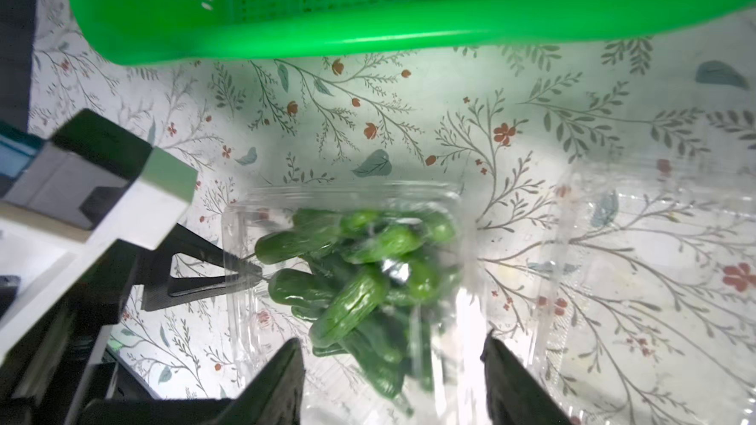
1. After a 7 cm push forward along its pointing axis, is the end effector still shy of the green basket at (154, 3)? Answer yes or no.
Yes.
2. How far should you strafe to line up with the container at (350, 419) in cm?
Left: 4.0 cm.
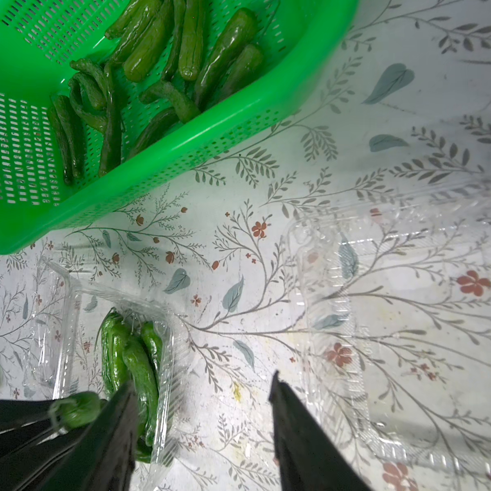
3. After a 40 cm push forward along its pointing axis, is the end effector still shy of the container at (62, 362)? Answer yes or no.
No.
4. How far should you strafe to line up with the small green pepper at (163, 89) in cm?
Left: 4.3 cm.
